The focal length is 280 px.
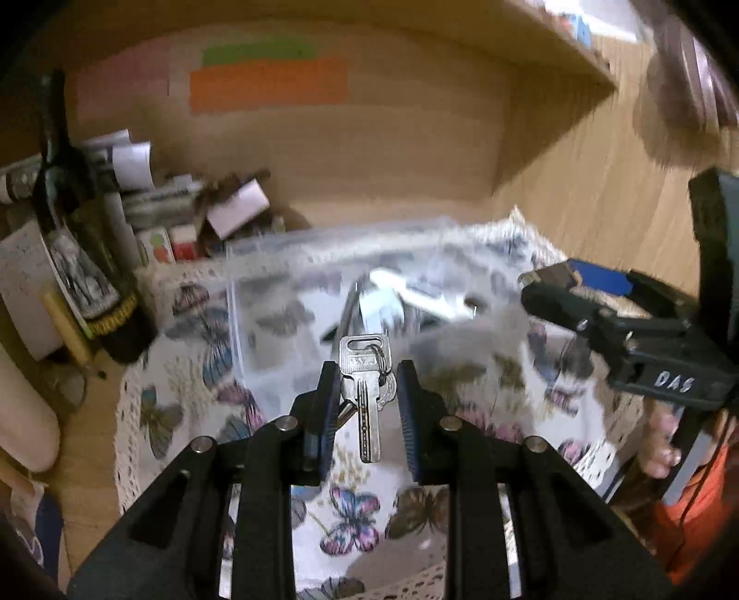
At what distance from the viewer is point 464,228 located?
1.502 ft

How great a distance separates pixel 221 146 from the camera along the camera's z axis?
0.949 feet

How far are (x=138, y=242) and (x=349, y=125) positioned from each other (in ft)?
0.998

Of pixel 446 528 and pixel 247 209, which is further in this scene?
pixel 247 209

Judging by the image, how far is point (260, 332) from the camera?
0.259 m

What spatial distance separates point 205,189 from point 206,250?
0.070 m

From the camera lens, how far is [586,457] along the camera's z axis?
16.3 cm

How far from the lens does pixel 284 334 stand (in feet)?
0.852

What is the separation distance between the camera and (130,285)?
0.197m

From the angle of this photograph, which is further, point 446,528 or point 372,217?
point 372,217

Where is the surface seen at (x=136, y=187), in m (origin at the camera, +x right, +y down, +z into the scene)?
(-0.232, -0.110, 0.195)

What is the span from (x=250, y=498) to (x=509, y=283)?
39.7cm

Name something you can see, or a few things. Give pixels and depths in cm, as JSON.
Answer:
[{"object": "butterfly cloth", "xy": [355, 513], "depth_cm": 14.5}]

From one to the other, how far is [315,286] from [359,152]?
211mm

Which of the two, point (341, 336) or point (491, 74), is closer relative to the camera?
point (341, 336)

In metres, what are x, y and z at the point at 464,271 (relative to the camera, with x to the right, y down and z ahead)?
(0.131, -0.037, 0.375)

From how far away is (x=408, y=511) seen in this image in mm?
148

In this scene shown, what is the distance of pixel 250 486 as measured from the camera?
0.050 m
